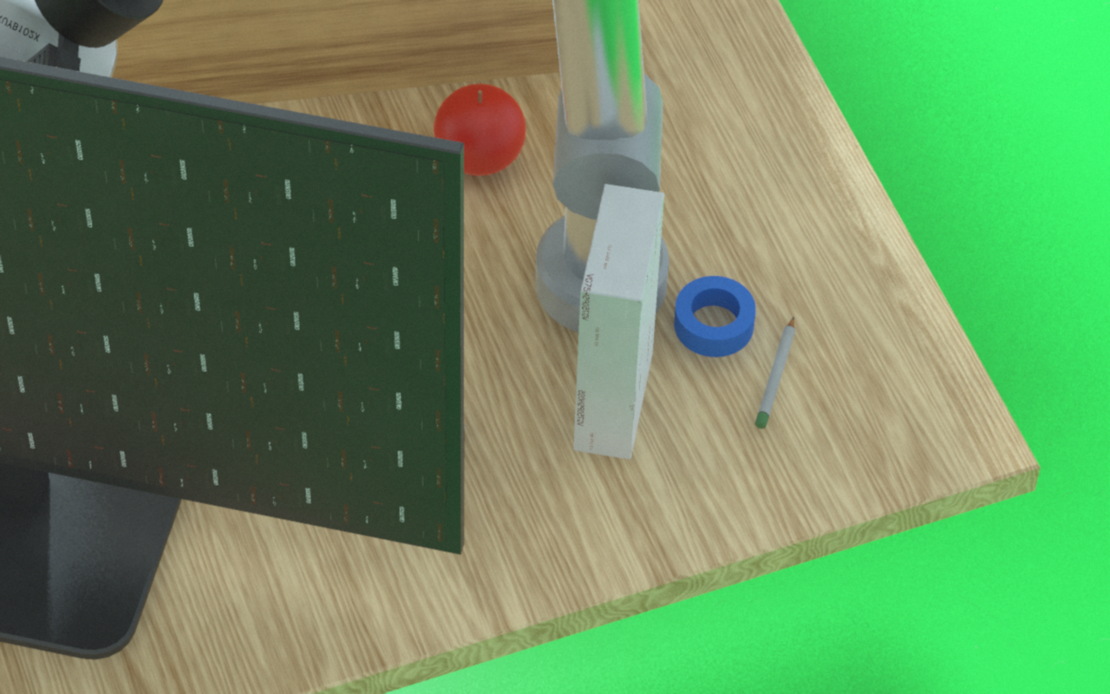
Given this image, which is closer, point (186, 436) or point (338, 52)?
point (186, 436)

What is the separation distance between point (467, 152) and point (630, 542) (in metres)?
0.307

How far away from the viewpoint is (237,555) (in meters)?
2.111

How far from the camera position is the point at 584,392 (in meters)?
2.112

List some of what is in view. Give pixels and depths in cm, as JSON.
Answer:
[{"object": "pen", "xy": [775, 375], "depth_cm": 219.4}]

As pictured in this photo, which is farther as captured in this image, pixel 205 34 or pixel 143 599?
pixel 205 34

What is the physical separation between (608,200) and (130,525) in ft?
1.185

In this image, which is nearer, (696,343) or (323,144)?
(323,144)

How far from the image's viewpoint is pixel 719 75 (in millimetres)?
2358

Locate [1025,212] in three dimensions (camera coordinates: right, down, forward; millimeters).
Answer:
(449, -128, 3224)

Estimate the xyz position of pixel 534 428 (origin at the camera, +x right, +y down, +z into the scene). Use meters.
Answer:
(-0.013, 0.053, 2.174)

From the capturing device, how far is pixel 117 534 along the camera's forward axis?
2.107 metres

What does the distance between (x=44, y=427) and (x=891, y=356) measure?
1.846 feet

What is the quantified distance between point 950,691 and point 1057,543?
7.35 inches

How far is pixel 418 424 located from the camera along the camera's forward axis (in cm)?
192.7

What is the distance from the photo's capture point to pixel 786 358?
220.5cm

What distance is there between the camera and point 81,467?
80.40 inches

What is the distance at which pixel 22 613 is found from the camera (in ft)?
6.794
